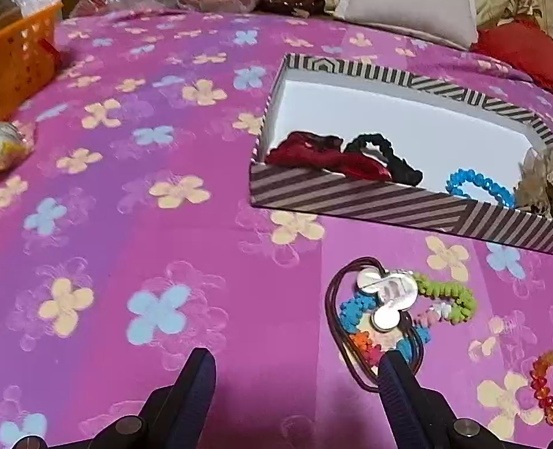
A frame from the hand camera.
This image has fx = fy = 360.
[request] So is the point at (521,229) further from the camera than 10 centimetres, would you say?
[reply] Yes.
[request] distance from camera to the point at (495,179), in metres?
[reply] 0.299 metres.
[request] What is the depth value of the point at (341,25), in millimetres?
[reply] 641 millimetres.
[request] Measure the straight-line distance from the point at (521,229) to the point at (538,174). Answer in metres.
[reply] 0.104 metres.
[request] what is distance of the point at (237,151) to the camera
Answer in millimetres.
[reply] 296 millimetres.
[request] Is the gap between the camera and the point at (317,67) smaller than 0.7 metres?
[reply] Yes.
